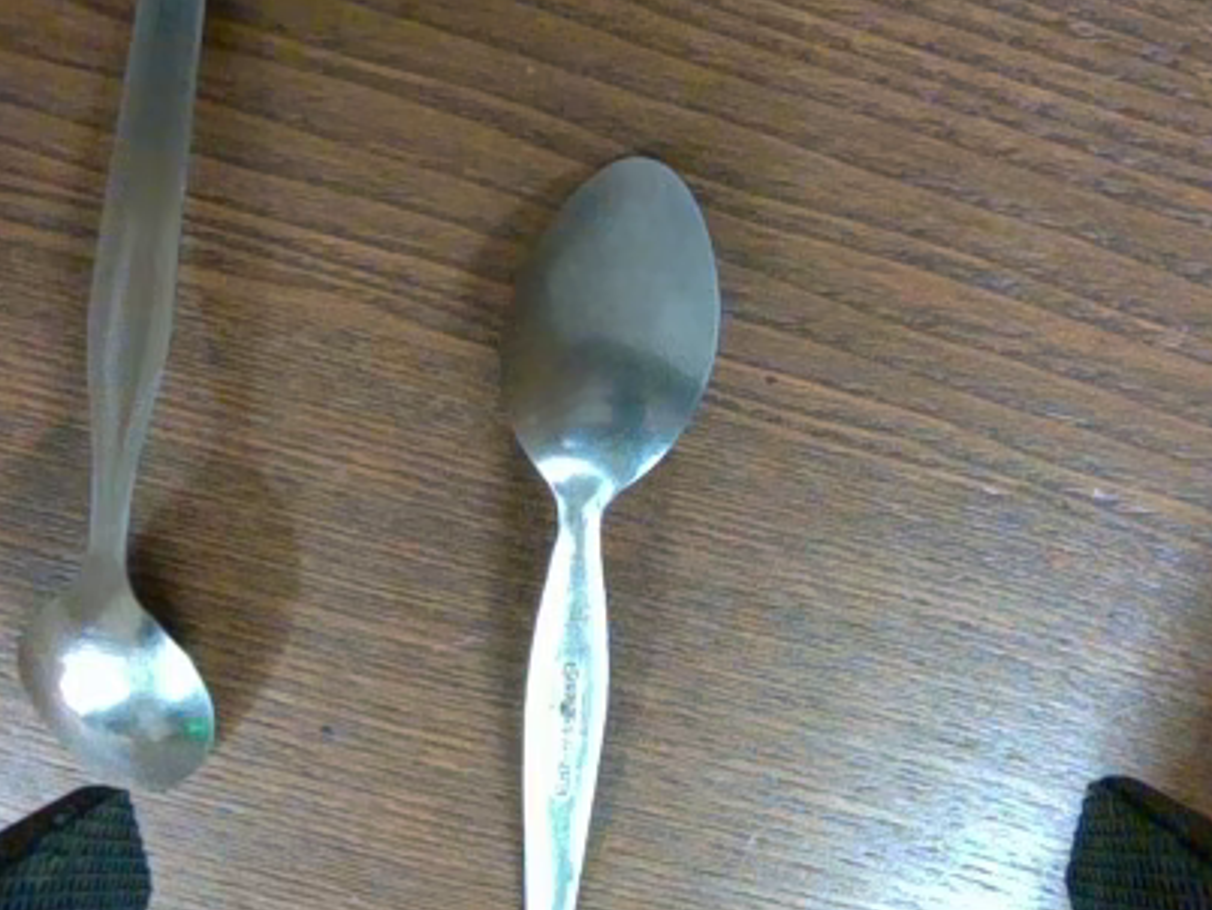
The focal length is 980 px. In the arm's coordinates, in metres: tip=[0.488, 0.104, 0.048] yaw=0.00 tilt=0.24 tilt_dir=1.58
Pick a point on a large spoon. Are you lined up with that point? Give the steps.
Large spoon: pixel (589, 519)
Going straight down, the gripper lands at: (609, 655)
Error right in the picture ~ -0.003 m
Error up in the picture ~ 0.021 m
Picture right, in the arm's axes = (cos(yaw), sin(yaw)) = (cos(0.00), sin(0.00)) = (1.000, 0.000)
Picture up, in the arm's axes = (-sin(yaw), cos(yaw)) = (0.000, 1.000)
Move = error right * picture right + error up * picture up = -0.003 * (1.000, 0.000) + 0.021 * (0.000, 1.000) = (-0.003, 0.021) m
New position = tip + move = (0.488, 0.104) + (-0.003, 0.021) = (0.485, 0.125) m
Distance to move = sqrt((-0.003)**2 + 0.021**2) = 0.021 m
Lined up (within 0.02 m)? 0.021 >= 0.02, so no
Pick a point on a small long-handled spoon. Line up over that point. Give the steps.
Small long-handled spoon: pixel (125, 399)
Going straight down, the gripper lands at: (609, 655)
Error right in the picture ~ -0.064 m
Error up in the picture ~ 0.037 m
Picture right, in the arm's axes = (cos(yaw), sin(yaw)) = (cos(0.00), sin(0.00)) = (1.000, 0.000)
Picture up, in the arm's axes = (-sin(yaw), cos(yaw)) = (0.000, 1.000)
Move = error right * picture right + error up * picture up = -0.064 * (1.000, 0.000) + 0.037 * (0.000, 1.000) = (-0.064, 0.037) m
New position = tip + move = (0.488, 0.104) + (-0.064, 0.037) = (0.424, 0.141) m
Distance to move = sqrt((-0.064)**2 + 0.037**2) = 0.074 m
Lined up before moving (within 0.02 m)? 0.074 >= 0.02, so no
